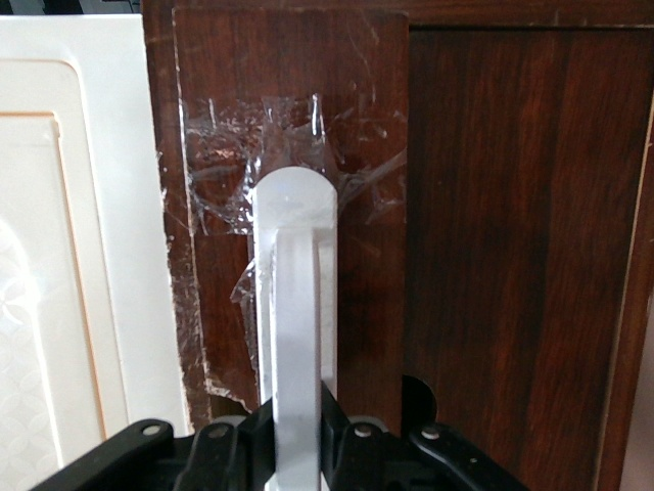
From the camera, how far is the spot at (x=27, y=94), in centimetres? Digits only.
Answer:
15.6
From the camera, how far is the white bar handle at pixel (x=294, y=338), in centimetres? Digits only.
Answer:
11.5
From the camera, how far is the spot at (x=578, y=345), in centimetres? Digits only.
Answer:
19.2
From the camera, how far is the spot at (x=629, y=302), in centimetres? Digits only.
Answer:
18.6
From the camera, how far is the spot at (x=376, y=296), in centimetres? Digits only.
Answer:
16.2
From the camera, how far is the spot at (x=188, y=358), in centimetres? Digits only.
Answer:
17.3
